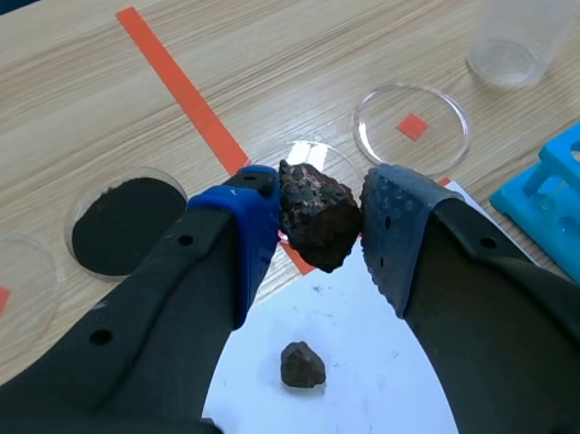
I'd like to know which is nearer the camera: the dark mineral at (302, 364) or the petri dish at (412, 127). dark mineral
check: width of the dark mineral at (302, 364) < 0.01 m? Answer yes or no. no
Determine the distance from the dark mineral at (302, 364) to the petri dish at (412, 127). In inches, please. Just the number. 8.4
